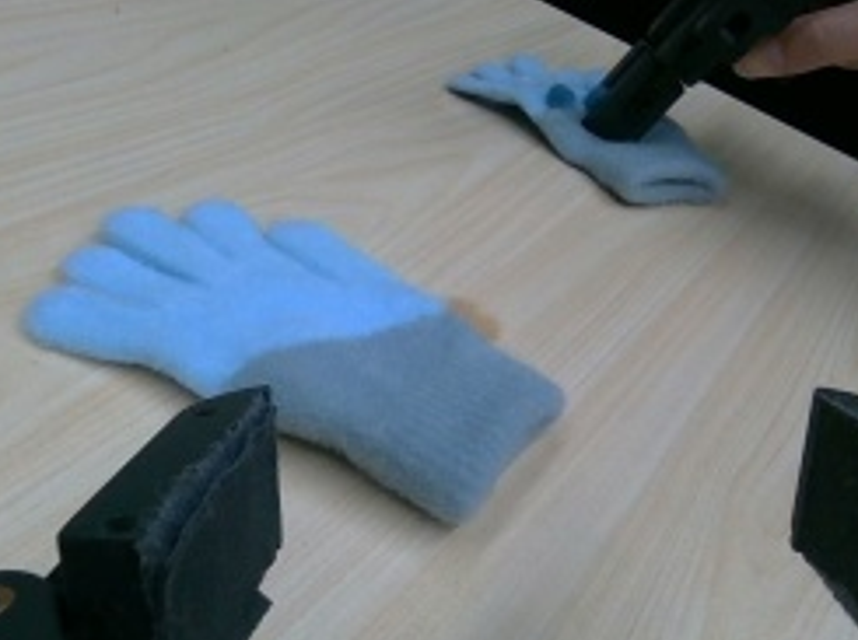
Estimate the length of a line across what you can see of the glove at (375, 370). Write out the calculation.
True span ~ 13.2 cm
Endpoints: (90, 245), (532, 439)
Span in pixels = sqrt((532 - 90)**2 + (439 - 245)**2) = 483 px
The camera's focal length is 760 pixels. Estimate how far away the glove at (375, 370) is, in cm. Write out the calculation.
Distance from the camera = focal length * true span / span in pixels = 760 * 13.2 / 483 = 20.8 cm
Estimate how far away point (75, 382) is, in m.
0.182
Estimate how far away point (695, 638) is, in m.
0.175
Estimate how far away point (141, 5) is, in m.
0.330
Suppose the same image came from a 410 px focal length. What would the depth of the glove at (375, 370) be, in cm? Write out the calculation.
Distance from the camera = focal length * true span / span in pixels = 410 * 13.2 / 483 = 11.2 cm
